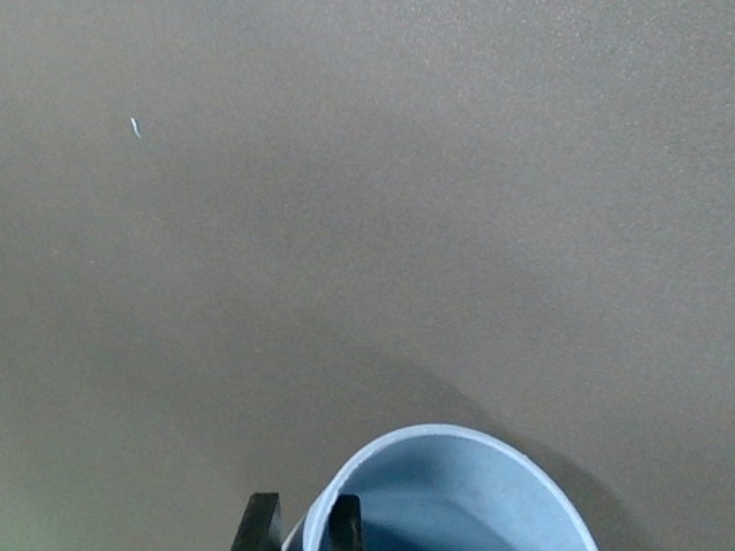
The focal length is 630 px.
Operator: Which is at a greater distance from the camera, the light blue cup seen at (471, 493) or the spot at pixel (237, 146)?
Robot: the spot at pixel (237, 146)
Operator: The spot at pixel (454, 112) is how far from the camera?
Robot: The camera is 19.7 cm from the spot at pixel (454, 112).
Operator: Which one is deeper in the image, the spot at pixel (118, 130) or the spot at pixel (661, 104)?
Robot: My answer is the spot at pixel (118, 130).
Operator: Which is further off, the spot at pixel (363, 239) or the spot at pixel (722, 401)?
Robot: Probably the spot at pixel (363, 239).
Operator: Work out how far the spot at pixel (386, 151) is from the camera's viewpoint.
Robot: I'd estimate 20.9 cm.
